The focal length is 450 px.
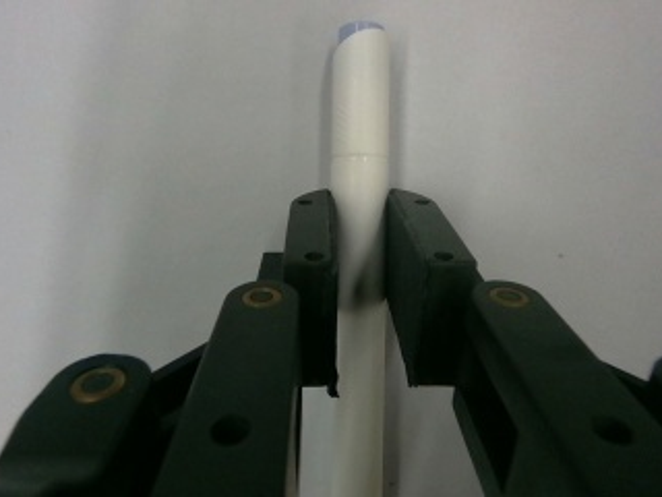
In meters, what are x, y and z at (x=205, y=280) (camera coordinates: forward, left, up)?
(0.114, 0.032, -0.008)

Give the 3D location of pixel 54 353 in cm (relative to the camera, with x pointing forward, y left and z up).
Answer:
(12.0, 7.5, -2.8)

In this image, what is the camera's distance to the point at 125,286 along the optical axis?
0.116 m

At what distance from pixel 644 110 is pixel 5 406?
0.179m

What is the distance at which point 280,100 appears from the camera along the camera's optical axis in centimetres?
10.8

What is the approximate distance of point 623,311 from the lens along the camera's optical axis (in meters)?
0.106

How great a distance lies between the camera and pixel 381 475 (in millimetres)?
106

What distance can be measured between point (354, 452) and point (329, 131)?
0.074 m

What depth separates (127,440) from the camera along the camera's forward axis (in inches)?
1.91

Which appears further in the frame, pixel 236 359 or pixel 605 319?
pixel 605 319

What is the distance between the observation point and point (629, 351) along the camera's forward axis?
0.106 metres

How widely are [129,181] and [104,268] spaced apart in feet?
0.078

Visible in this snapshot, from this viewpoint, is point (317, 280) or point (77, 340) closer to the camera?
point (317, 280)

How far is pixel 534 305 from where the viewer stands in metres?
0.065

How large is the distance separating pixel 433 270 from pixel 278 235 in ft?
0.170

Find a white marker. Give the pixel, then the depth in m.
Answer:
(360,125), 0.088 m

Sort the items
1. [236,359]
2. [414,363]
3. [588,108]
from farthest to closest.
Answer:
[588,108]
[414,363]
[236,359]

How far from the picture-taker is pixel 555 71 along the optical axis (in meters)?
0.102
